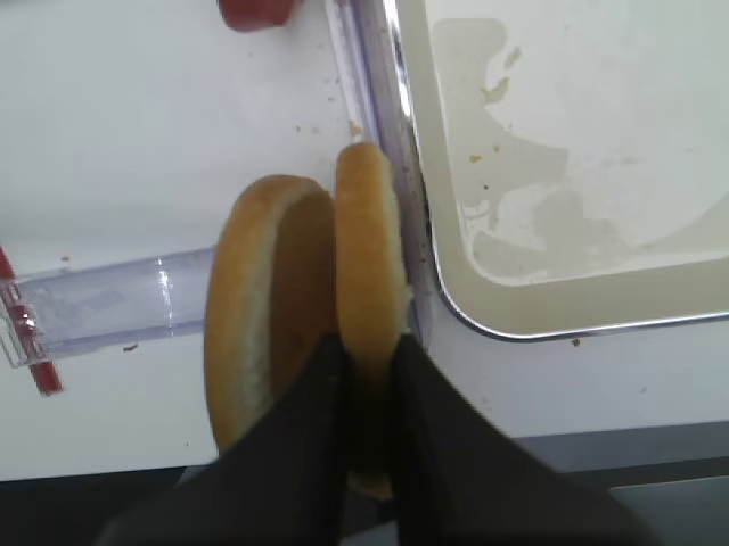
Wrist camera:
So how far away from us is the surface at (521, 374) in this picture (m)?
0.226m
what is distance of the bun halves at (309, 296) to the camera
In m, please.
0.154m
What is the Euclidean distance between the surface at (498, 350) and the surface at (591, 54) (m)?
0.114m
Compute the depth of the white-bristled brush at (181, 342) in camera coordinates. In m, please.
not in view
